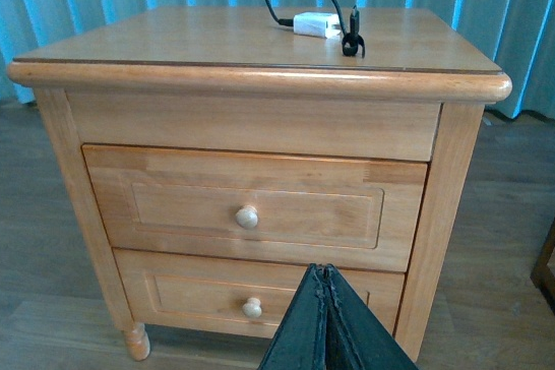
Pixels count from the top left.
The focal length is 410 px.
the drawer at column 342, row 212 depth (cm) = 44.4
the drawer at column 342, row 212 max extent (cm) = 36.9
